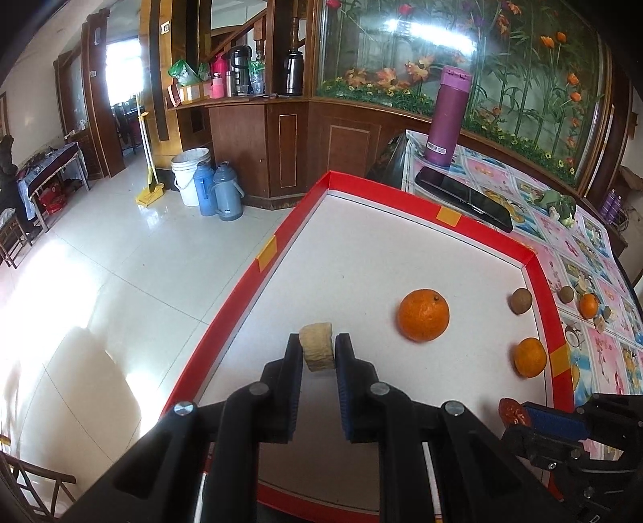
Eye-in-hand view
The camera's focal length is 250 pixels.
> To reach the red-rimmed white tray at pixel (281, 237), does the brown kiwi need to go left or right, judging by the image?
left
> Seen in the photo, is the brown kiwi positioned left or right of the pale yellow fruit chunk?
right
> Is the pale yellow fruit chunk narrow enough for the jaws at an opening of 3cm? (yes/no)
yes
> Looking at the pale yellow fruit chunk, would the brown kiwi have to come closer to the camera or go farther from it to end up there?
closer
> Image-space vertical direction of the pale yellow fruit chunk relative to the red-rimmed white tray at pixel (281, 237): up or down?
down
